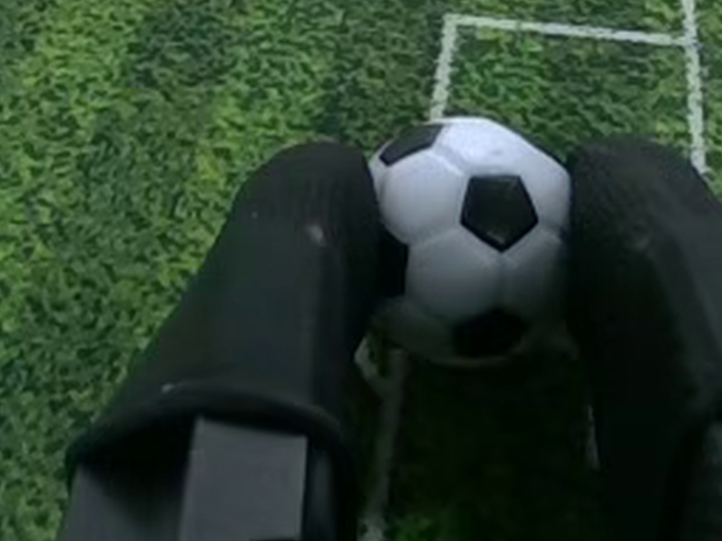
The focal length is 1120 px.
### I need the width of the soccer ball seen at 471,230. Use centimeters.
1.5 cm.

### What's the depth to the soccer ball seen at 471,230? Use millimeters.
92 mm.

